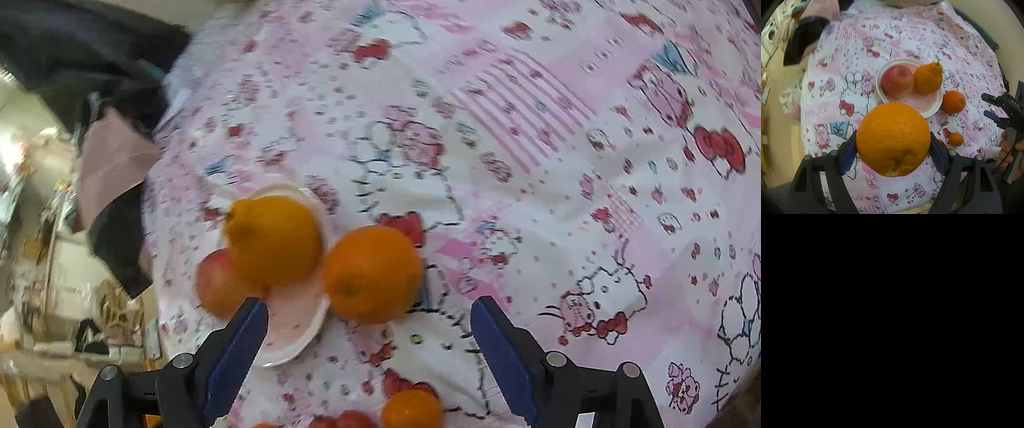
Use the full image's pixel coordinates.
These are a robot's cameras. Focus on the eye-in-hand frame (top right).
Could a parallel gripper set to 8 inches close around the red apple at [897, 81]?
Answer:
yes
I'm trying to figure out if the red apple at [897, 81] or the white plate at [932, 105] is closer to the camera. Which?
Answer:
the red apple
What's the camera depth reading for the small mandarin at [956, 139]?
Answer:
8.9 inches
